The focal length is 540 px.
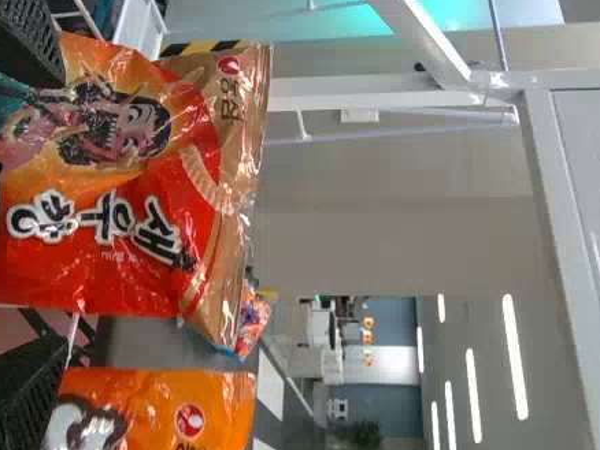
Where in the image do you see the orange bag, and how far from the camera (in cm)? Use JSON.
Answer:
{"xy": [202, 434], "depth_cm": 24.2}

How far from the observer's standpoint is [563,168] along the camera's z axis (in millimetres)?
291

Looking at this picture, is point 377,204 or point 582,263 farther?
point 377,204

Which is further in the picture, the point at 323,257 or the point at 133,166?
the point at 323,257

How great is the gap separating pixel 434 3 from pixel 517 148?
60.1 centimetres

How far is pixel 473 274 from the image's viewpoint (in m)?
1.989

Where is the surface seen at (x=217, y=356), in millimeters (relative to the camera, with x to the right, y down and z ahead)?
(-238, 376, 1546)

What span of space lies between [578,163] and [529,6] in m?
1.894

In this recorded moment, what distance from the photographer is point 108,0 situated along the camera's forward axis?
220.1 cm

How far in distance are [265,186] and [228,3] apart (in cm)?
79.7

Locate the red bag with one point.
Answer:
(106, 241)

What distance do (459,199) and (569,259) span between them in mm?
1330

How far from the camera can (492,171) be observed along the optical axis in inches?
61.42

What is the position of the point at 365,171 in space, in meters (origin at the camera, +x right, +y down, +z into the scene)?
(0.193, -0.161, 1.625)

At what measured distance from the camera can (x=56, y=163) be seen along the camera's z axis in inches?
9.54

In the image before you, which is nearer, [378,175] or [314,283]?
[378,175]

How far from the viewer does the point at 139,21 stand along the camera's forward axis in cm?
168.9

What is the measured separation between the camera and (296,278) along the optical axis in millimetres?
2059

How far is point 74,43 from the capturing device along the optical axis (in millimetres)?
269
